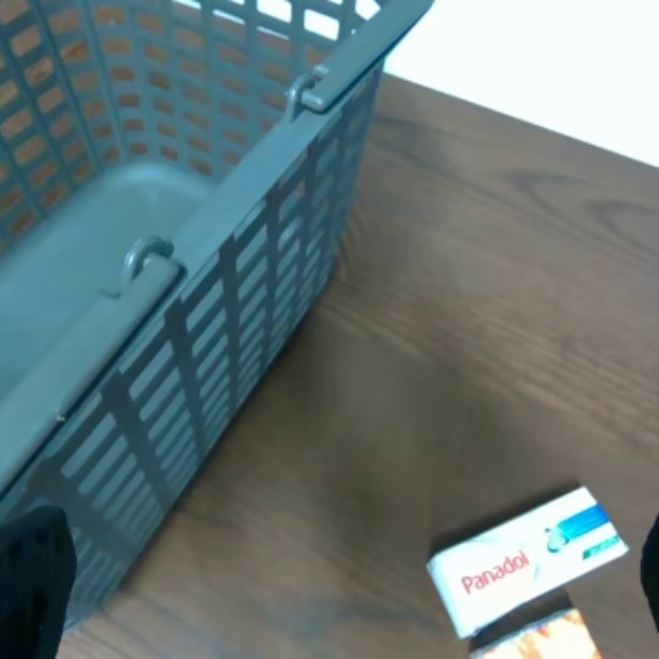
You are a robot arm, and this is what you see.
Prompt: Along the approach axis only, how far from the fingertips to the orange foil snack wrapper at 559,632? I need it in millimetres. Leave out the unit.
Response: 178

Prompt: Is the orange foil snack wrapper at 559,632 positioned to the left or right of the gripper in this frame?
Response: right

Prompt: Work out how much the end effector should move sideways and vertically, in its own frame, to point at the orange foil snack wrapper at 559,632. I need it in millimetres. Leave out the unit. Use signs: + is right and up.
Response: 126, -261

